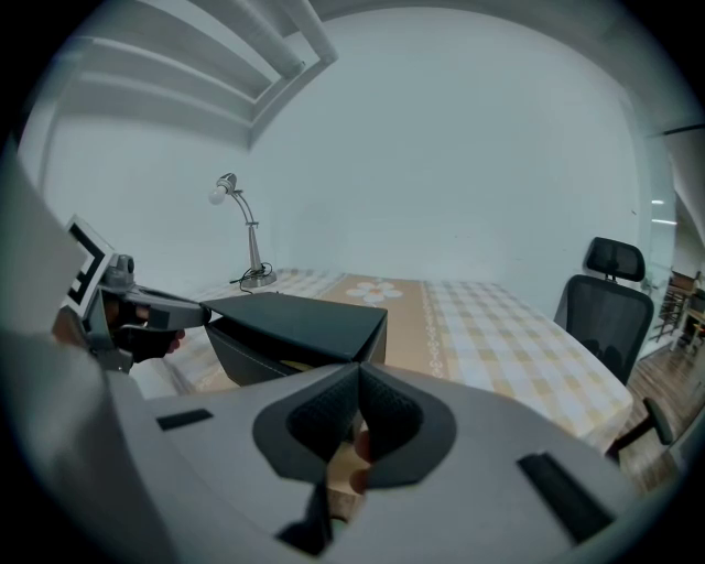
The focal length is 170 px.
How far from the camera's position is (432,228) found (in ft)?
1.937

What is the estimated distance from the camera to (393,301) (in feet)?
1.501

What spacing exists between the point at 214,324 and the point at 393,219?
2.067 feet

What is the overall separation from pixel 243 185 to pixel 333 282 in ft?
2.464

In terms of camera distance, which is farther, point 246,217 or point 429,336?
point 246,217

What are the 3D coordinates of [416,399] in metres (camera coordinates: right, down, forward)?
(0.026, 0.051, 0.060)

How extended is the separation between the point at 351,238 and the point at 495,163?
0.663 meters

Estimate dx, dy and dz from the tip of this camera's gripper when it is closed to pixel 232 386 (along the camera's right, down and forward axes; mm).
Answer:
(-170, 97, 72)

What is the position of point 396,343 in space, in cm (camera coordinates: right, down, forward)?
(6.9, 11.2, 28.2)

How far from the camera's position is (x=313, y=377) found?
0.082 meters

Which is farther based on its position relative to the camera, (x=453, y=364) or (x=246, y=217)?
(x=246, y=217)

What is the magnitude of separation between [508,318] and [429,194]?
495 millimetres

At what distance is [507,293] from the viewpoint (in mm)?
465

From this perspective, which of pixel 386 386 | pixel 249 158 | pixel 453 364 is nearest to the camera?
pixel 386 386

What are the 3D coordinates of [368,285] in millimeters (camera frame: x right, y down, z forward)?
(39, 19, 587)

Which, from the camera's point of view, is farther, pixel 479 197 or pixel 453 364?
pixel 479 197

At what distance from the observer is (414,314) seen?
0.378m

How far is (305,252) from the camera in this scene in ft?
2.504

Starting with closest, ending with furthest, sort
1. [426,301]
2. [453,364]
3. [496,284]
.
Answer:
[453,364], [426,301], [496,284]

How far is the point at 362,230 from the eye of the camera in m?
0.665

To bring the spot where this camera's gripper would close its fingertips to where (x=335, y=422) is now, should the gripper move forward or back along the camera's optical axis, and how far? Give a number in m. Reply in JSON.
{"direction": "back", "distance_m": 0.031}

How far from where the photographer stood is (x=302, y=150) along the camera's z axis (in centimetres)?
62.9

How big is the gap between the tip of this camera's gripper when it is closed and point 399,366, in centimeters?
15.9

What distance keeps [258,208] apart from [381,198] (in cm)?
65.0

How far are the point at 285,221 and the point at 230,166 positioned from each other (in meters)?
0.443

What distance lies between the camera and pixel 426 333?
11.94 inches

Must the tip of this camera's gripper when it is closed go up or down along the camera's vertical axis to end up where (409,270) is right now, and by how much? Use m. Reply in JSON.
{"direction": "up", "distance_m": 0.094}
